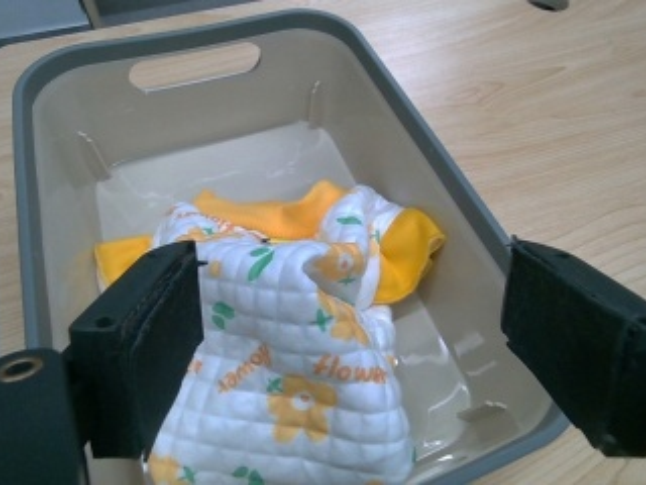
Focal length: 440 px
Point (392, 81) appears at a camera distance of 24.2 centimeters.
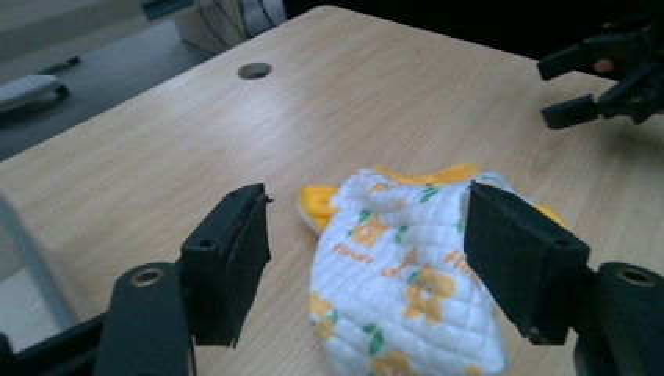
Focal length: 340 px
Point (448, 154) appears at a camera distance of 34.7 centimeters.
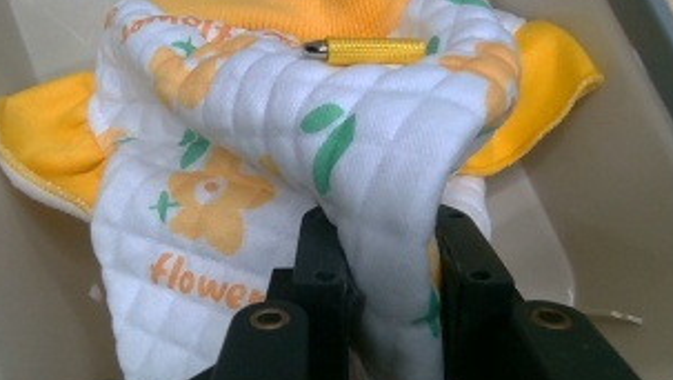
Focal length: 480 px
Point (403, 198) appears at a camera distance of 7.8 centimeters.
